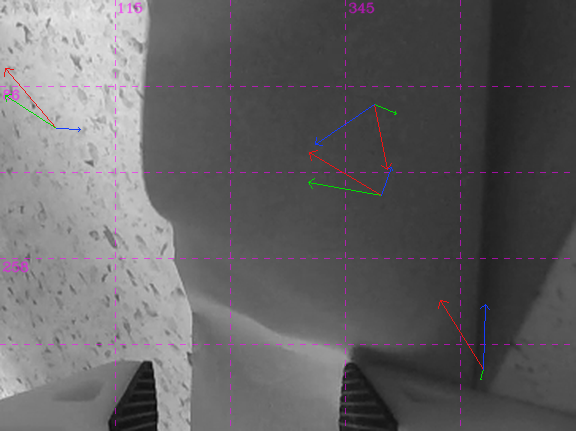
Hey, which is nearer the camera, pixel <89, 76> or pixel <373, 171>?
pixel <373, 171>
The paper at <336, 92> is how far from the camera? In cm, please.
7.6 cm
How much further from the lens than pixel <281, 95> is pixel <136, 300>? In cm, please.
4.8 cm
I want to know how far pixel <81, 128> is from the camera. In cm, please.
12.0 cm
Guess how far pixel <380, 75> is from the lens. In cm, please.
7.2 cm
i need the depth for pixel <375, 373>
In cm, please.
8.6 cm
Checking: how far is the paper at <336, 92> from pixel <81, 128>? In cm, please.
6.4 cm
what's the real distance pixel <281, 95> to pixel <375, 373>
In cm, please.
3.9 cm
